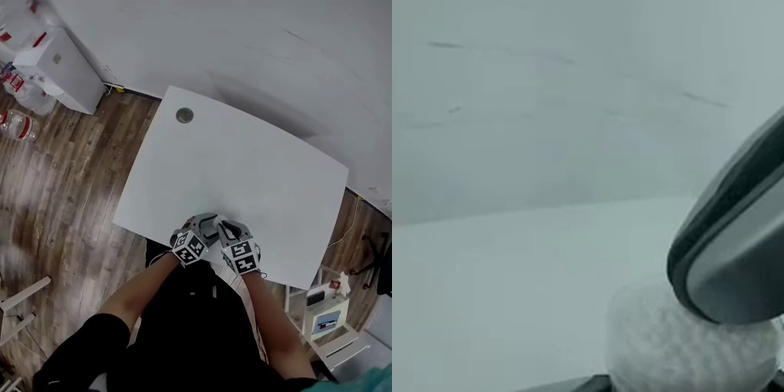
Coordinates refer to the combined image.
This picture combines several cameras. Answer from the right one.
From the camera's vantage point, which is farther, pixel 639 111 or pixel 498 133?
pixel 639 111

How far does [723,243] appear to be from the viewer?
0.060 m

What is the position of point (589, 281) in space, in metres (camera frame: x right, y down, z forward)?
(0.000, 0.085, 0.285)

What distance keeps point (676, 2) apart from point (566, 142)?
0.562 meters

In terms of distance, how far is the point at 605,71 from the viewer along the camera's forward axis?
29.82 inches

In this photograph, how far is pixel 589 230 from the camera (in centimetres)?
43.5

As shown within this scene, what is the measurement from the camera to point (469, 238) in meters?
0.390

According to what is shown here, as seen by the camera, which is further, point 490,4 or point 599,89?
point 599,89

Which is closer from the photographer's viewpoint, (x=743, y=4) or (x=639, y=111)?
(x=639, y=111)

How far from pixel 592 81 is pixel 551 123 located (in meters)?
0.152

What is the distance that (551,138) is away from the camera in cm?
72.6

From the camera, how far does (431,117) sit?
598 mm

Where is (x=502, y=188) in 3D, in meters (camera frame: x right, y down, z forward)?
(-0.196, -0.019, 0.691)

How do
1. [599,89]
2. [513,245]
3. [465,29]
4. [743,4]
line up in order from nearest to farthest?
1. [513,245]
2. [465,29]
3. [599,89]
4. [743,4]

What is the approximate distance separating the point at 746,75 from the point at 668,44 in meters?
0.445

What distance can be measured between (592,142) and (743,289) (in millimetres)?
740

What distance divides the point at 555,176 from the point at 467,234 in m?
0.369

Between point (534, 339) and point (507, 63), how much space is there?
0.607m

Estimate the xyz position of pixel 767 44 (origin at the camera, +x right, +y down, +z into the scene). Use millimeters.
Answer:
(743, -713, 1063)

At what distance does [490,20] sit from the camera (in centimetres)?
60.8

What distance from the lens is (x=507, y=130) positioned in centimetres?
67.6

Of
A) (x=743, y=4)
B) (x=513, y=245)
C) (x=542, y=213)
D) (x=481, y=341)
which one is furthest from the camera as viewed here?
(x=743, y=4)

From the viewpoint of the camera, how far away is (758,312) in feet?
0.185
